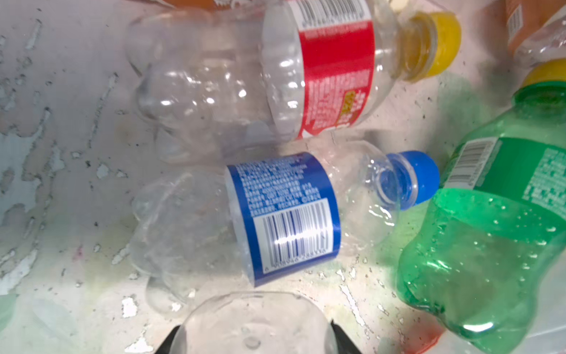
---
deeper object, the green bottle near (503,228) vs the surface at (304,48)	The green bottle near (503,228)
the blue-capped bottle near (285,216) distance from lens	10.2 cm
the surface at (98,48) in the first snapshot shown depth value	13.4 cm
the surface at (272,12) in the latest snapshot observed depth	9.9 cm
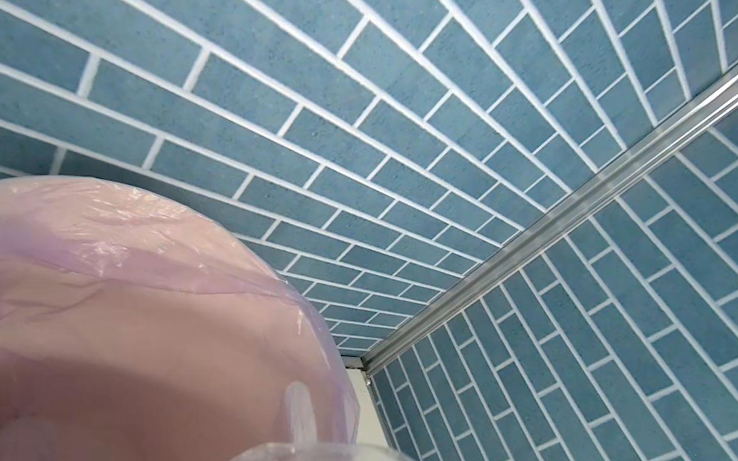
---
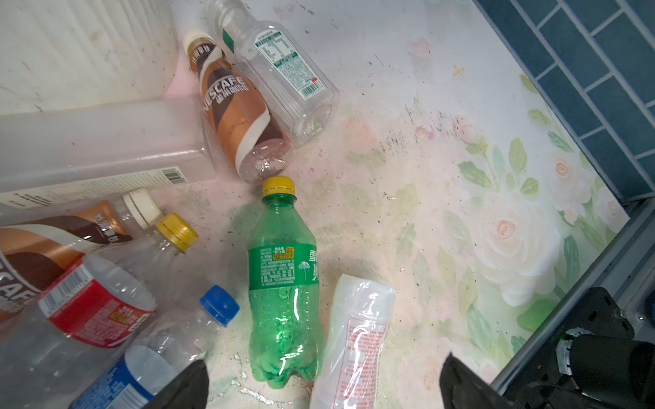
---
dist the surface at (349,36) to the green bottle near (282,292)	33.5 cm
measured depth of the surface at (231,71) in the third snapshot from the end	9.7 cm
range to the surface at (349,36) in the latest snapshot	35.8 cm
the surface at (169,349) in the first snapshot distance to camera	7.2 cm
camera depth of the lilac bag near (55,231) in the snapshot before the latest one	25.4 cm
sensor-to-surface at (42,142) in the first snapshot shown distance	12.5 cm
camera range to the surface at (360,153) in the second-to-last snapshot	45.4 cm
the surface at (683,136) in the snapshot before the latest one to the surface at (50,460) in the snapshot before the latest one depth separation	26.5 cm
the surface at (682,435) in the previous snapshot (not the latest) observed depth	56.0 cm
